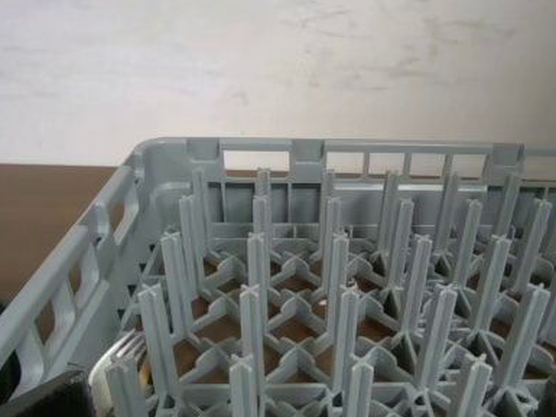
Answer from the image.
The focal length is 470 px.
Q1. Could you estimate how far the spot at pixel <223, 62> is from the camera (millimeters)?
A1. I'd say 579 millimeters.

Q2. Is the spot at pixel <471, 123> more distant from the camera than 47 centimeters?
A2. yes

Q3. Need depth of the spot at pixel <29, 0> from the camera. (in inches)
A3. The depth is 22.1 inches.

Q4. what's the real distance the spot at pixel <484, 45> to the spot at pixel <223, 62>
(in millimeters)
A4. About 315 millimeters.

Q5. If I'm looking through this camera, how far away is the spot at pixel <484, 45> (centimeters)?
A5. Roughly 55.0 centimeters from the viewpoint.

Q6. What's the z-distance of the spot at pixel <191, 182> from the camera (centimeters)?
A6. Roughly 45.1 centimeters.

